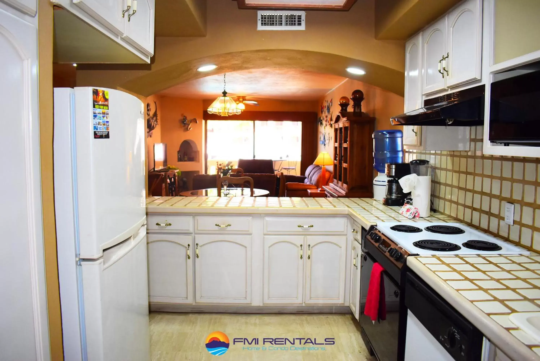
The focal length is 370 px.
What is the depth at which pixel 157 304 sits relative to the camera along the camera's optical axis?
9.69 feet

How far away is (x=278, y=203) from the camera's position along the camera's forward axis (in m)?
3.02

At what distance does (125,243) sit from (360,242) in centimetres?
152

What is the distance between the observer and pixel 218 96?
365 inches

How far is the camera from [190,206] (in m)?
2.85

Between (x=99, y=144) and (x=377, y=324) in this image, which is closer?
(x=99, y=144)

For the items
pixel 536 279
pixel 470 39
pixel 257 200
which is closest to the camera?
pixel 536 279

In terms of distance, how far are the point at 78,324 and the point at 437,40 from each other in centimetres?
239

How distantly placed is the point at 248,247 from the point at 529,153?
1.98 meters

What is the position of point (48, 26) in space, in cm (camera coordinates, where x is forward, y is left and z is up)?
(128, 76, 53)

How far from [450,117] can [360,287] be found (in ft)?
4.39

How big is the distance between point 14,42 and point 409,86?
93.3 inches

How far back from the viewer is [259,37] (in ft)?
9.57

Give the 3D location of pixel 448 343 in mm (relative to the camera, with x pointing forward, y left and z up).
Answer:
(1262, -603, -554)

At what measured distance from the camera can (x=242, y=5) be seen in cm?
251

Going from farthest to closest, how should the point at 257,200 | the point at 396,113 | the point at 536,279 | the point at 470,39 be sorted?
the point at 396,113 → the point at 257,200 → the point at 470,39 → the point at 536,279

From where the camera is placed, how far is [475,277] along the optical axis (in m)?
1.41

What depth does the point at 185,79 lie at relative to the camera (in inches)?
134

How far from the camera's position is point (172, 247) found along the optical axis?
287cm

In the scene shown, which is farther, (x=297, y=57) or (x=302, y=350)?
(x=297, y=57)

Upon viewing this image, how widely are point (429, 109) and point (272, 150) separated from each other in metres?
8.45

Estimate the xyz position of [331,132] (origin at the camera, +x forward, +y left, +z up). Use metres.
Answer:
(7.43, -1.22, 0.96)

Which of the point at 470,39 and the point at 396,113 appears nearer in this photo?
the point at 470,39
